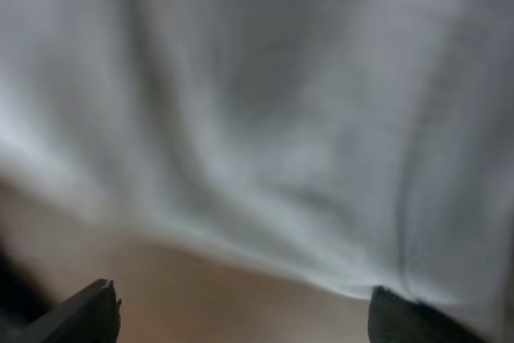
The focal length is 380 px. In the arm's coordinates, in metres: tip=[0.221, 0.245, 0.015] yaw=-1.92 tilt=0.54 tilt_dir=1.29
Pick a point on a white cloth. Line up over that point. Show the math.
White cloth: at (325, 113)
Where the gripper would land: (290, 241)
Error right in the picture ≈ 0.007 m
Error up in the picture ≈ 0.043 m
Picture right, in the arm's axes = (cos(yaw), sin(yaw)) = (cos(-1.92), sin(-1.92)) = (-0.342, -0.940)
Picture up, in the arm's axes = (-sin(yaw), cos(yaw)) = (0.940, -0.342)
Move = error right × picture right + error up × picture up = 0.007 × (-0.342, -0.940) + 0.043 × (0.940, -0.342) = (0.038, -0.021) m
Goal = tip + move = (0.221, 0.245) + (0.038, -0.021) = (0.259, 0.224) m
Length of the move = √(0.038² + (-0.021)²) = 0.043 m
Lined up before the move (within 0.02 m)? 0.043 ≥ 0.02, so no
